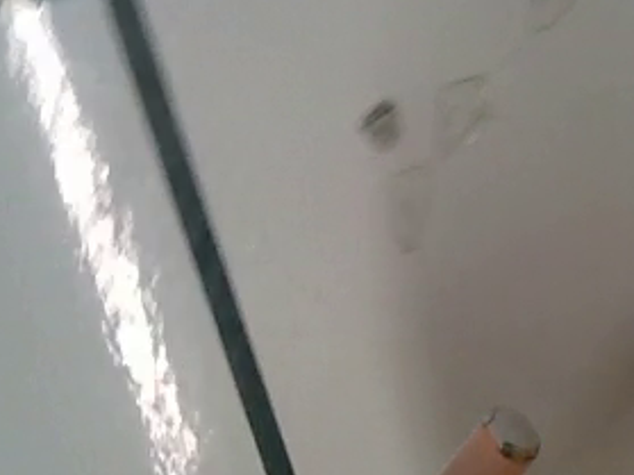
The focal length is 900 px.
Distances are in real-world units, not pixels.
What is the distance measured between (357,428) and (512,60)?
0.178ft

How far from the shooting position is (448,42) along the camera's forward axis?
0.11 metres

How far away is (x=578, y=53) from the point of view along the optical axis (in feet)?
0.34

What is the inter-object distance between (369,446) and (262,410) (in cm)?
1.6

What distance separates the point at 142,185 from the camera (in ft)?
0.39

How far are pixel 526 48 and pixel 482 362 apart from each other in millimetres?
42

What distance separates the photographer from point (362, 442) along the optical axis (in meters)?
0.12

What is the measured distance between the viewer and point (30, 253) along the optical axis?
123mm

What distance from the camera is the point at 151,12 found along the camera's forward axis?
111 mm

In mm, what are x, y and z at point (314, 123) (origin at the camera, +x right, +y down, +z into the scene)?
(0, -14, 112)

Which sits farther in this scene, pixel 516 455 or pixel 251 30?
pixel 251 30

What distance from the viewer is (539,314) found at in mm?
116

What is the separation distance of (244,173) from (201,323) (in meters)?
0.02

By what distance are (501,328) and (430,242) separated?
0.050ft

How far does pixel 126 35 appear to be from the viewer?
112 millimetres

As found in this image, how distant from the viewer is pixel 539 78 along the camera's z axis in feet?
0.35

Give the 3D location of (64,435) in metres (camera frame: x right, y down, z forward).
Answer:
(-0.035, 0.028, 0.131)

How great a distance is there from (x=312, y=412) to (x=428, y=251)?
0.094 ft

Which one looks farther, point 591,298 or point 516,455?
point 591,298

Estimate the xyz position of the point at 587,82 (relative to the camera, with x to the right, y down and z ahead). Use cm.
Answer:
(3.3, -1.9, 10.5)

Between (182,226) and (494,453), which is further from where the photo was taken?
(182,226)
